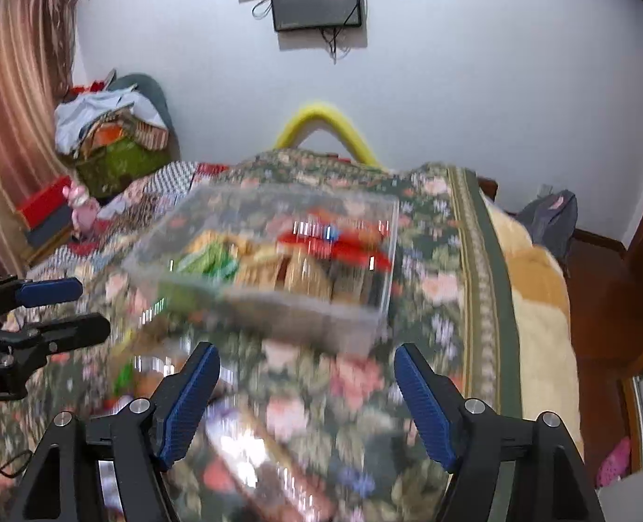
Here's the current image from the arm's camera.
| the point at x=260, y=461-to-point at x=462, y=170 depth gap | 380 mm |
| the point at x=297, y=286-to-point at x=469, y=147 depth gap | 1011 mm |
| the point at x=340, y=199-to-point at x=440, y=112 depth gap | 832 mm |
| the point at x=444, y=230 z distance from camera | 394 mm |
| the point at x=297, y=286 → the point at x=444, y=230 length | 277 mm |
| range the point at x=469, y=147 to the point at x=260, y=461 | 1490 mm |
